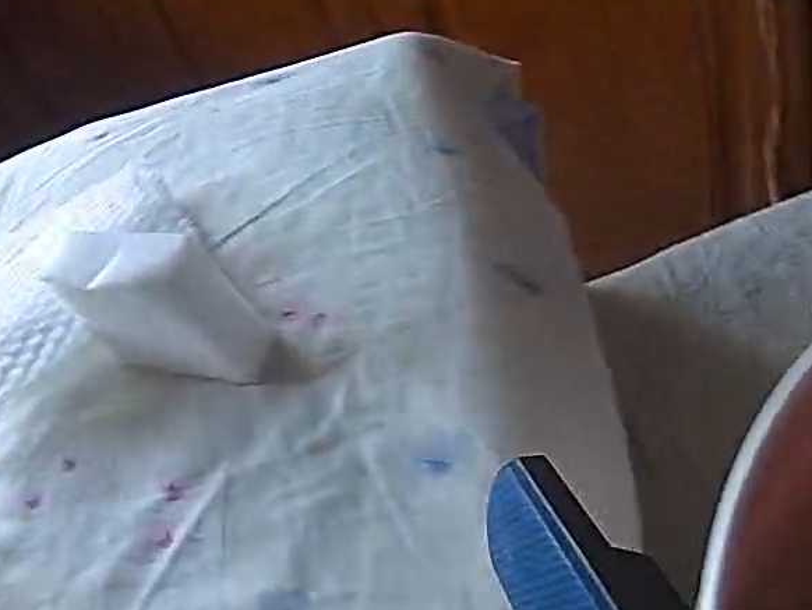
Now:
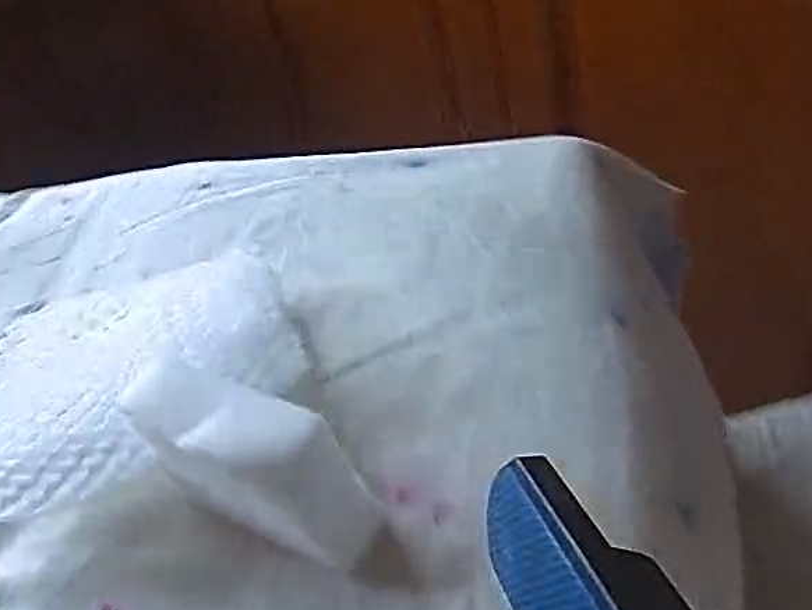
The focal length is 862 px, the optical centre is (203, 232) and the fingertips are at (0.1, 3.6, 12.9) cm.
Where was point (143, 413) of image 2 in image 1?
[64, 274]
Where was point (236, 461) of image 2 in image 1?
[133, 286]
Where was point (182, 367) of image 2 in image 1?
[90, 234]
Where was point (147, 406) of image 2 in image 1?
[67, 266]
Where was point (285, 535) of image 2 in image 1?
[200, 366]
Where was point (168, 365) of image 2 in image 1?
[79, 235]
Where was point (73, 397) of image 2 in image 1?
[13, 305]
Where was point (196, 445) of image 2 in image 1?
[110, 280]
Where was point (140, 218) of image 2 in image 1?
[52, 173]
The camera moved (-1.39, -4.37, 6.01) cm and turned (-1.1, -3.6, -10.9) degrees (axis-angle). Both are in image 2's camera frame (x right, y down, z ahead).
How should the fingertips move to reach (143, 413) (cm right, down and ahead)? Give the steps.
In image 1: (64, 274)
Lens distortion: small
Corrected for the turn = (64, 274) rotated by (1.1, 3.6, 10.9) degrees = (115, 236)
Disparity in y = 236 - 413 = -177 px
Pixels from centre = 236 - 232 = 4 px
Depth = (focal length * move down - pixels from centre * move ahead) / disparity = (862 * (-4.37) - 4 * 6.01) / (-177) = (-3766.94 - 24.04) / (-177) = -3790.98 / (-177) = 21.4 cm
Right of the camera = (x - centre x) * depth / focal length = (143 - 203) * 21.4 / 862 = -1.5 cm
Down from the camera = (y - centre y) * depth / focal length = (413 - 232) * 21.4 / 862 = 4.5 cm
From the fingertips = (right, down, depth) - fingertips = (-1.5, 4.5, 21.4) - (0.1, 3.6, 12.9) = (-1.6, 0.9, 8.5) cm
Between the fingers? no
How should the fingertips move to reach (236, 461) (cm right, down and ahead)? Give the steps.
In image 1: (133, 286)
Lens distortion: small
Corrected for the turn = (133, 286) rotated by (1.1, 3.6, 10.9) degrees = (180, 260)
Disparity in y = 260 - 461 = -201 px
Pixels from centre = 260 - 232 = 28 px
Depth = (focal length * move down - pixels from centre * move ahead) / disparity = (862 * (-4.37) - 28 * 6.01) / (-201) = (-3766.94 - 168.28) / (-201) = -3935.22 / (-201) = 19.6 cm
Right of the camera = (x - centre x) * depth / focal length = (236 - 203) * 19.6 / 862 = 0.8 cm
Down from the camera = (y - centre y) * depth / focal length = (461 - 232) * 19.6 / 862 = 5.2 cm
From the fingertips = (right, down, depth) - fingertips = (0.8, 5.2, 19.6) - (0.1, 3.6, 12.9) = (0.7, 1.6, 6.7) cm
Between the fingers? no
